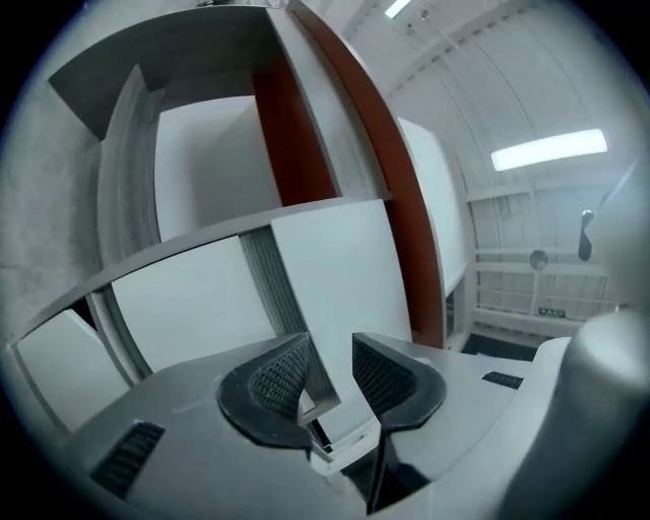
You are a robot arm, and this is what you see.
shallower of the spot at (439, 135) and the spot at (448, 239):
spot at (448, 239)
point-to-point distance the spot at (360, 212)–the spot at (439, 135) (millimeters):
2432
the spot at (360, 212) z distance from camera (millimeters):
139
